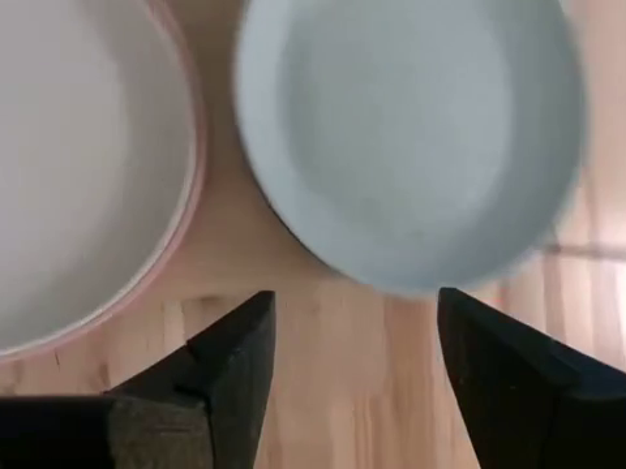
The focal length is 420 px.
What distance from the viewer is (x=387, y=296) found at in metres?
0.288

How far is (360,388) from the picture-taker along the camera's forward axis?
0.287 meters

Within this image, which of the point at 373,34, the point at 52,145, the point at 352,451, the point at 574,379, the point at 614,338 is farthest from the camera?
the point at 614,338

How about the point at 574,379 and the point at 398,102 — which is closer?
the point at 574,379

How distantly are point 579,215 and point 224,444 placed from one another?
0.349 metres

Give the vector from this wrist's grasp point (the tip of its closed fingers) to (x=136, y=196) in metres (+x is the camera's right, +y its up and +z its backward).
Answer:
(-0.098, 0.037, -0.096)

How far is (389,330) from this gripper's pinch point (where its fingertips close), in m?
0.191

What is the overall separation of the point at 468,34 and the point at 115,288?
239 millimetres

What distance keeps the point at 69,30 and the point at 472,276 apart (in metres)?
0.227

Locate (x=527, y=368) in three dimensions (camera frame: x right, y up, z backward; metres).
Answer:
(0.034, -0.021, -0.066)

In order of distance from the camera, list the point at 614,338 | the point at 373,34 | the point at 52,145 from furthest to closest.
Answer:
1. the point at 614,338
2. the point at 373,34
3. the point at 52,145

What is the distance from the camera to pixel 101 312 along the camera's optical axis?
19.2 cm

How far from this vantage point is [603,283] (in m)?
0.336

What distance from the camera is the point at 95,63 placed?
0.196 meters

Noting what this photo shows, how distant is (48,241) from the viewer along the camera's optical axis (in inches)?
7.78

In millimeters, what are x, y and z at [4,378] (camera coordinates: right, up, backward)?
(-171, -80, -233)

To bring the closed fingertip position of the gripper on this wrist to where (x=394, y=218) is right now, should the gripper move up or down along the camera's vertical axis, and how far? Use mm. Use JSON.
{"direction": "up", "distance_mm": 28}

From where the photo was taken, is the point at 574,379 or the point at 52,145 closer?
the point at 574,379

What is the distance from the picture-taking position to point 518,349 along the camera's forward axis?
0.071 m

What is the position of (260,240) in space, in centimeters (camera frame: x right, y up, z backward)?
(-3.3, -0.4, -26.4)

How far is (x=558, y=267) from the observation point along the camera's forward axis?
1.064 ft

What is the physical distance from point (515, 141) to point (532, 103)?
23mm

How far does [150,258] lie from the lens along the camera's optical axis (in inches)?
7.96

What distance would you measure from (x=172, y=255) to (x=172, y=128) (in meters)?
0.082

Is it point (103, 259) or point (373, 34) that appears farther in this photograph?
point (373, 34)

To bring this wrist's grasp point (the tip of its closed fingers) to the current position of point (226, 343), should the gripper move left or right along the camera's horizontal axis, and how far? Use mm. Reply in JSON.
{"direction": "left", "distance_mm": 28}

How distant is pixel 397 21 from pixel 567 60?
95mm
